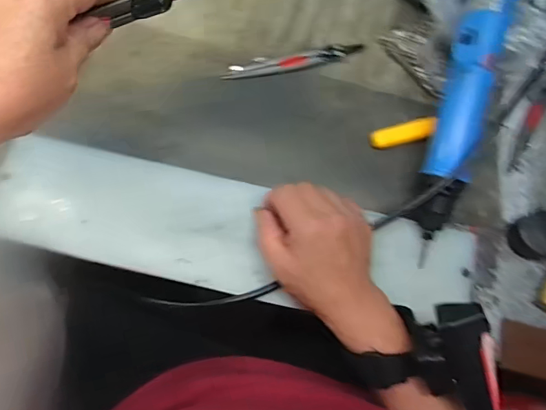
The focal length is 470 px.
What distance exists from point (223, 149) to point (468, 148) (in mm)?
201

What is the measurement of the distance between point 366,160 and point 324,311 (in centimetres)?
15.5

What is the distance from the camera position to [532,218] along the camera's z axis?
438 mm

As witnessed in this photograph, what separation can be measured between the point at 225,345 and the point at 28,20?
25.54 inches

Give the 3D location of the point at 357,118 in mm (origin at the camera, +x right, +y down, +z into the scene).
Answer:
(73, -79, 449)

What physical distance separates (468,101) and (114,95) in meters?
0.305

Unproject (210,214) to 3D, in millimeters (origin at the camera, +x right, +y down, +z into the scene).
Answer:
(-54, 8, 390)

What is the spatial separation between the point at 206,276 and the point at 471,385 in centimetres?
19.6

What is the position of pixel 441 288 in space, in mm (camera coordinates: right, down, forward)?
(133, 68, 418)

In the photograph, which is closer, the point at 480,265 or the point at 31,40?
the point at 31,40

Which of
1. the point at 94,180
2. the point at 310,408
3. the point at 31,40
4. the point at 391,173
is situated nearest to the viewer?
the point at 31,40

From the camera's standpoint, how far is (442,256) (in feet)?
1.378

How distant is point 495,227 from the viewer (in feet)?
1.473

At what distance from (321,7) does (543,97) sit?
0.219 m

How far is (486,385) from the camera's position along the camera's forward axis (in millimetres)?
333

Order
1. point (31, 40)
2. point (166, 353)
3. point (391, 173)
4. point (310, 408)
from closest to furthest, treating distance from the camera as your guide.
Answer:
point (31, 40) < point (310, 408) < point (391, 173) < point (166, 353)

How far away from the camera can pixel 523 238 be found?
434mm

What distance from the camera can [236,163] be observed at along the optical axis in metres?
0.439

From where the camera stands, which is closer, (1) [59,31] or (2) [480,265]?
(1) [59,31]

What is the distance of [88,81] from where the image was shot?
42.4 centimetres

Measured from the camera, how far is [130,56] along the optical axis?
42.8 centimetres

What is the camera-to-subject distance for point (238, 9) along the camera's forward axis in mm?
451

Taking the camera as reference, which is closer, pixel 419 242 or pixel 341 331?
pixel 341 331
